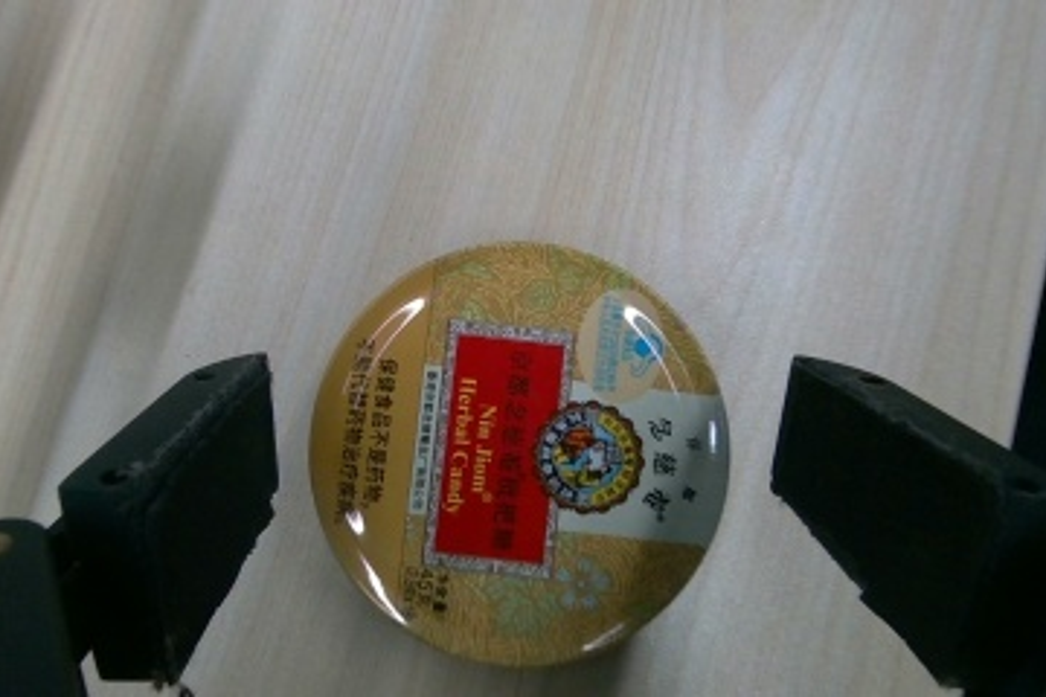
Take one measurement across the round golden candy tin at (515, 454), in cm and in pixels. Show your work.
Actual span ≈ 6.9 cm
Edge pixels: (312, 454), (727, 454)
Span in pixels = 727 - 312 = 415 px
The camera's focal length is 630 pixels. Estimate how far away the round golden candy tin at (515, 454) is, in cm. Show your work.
Distance from the camera = focal length × actual span / span in pixels = 630 × 6.9 / 415 = 10.5 cm
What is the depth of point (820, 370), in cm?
8.7
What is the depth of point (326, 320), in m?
0.131
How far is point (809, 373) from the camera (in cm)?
8.7
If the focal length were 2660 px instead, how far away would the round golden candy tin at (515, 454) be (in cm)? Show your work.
Distance from the camera = focal length × actual span / span in pixels = 2660 × 6.9 / 415 = 44.2 cm
